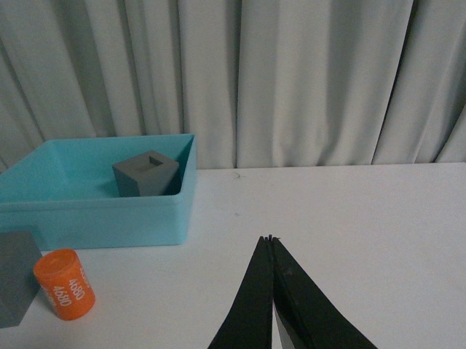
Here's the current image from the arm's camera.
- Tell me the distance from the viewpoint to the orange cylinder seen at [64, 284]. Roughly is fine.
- 34 cm from the camera.
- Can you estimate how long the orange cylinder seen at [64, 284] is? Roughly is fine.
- I'd say 9 cm.
